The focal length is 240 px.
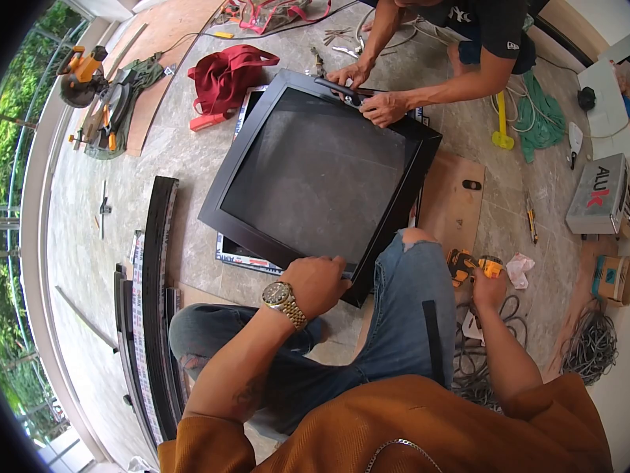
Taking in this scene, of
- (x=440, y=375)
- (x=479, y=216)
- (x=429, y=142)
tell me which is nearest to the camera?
(x=440, y=375)

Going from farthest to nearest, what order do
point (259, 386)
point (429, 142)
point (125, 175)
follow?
point (125, 175), point (429, 142), point (259, 386)

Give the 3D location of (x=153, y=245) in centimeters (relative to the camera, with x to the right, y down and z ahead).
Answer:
(-60.5, 3.4, 75.5)

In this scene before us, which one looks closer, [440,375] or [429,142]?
[440,375]

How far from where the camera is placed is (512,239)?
66.2 centimetres

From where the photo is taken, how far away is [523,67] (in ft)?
1.02

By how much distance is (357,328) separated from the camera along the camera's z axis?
29.22 inches

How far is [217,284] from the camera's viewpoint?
0.81m

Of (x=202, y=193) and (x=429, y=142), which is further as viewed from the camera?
(x=202, y=193)

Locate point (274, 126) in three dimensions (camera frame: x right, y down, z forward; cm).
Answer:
(-14.6, -37.9, 76.9)

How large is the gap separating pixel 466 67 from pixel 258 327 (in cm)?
101.1

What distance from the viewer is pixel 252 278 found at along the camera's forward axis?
786 mm

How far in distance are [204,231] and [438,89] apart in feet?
2.85

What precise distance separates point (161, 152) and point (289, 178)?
60.7 cm

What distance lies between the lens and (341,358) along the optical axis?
75.8 centimetres

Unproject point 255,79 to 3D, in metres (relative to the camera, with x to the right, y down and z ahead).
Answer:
(-0.228, -0.559, 0.720)

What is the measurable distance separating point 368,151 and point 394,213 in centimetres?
24.2

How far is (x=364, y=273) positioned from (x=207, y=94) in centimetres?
80.2

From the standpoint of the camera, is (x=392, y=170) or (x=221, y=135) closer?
(x=392, y=170)

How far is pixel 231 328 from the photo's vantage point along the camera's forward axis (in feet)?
1.22

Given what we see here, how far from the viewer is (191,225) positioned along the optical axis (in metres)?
0.81

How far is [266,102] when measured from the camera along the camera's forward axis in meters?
0.66

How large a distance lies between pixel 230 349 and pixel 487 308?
19.72 inches
